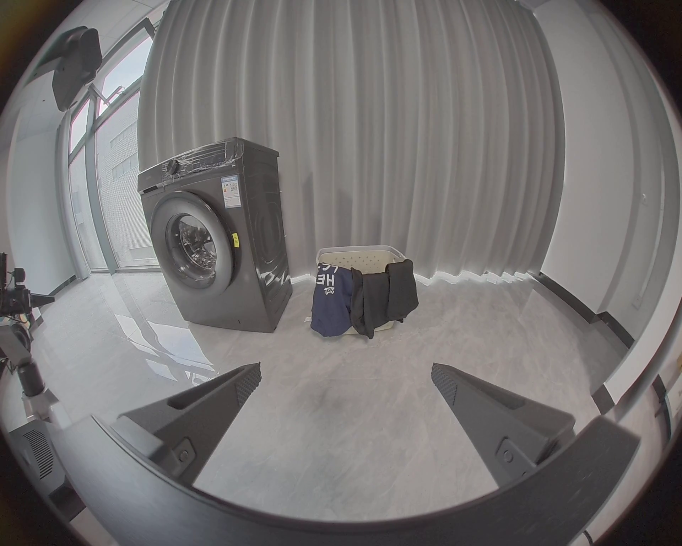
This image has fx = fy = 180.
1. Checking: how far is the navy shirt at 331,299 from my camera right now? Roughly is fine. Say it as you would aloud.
Sixty-seven centimetres
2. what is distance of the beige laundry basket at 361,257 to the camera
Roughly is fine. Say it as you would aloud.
Ninety-four centimetres
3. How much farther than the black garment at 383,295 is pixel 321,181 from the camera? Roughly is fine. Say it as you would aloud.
Thirty-two centimetres
